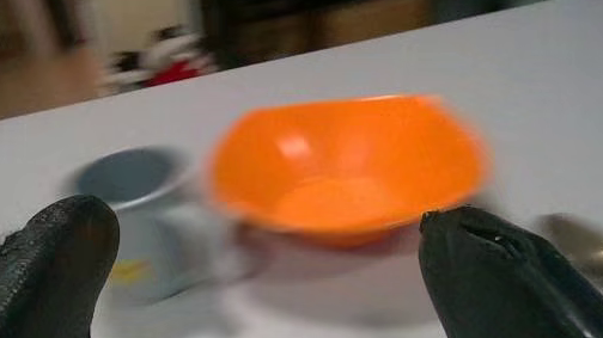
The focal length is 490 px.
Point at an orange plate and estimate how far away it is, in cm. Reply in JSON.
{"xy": [345, 171], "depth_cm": 41.3}
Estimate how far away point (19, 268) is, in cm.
6.8
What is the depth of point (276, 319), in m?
0.311
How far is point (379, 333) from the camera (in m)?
0.289
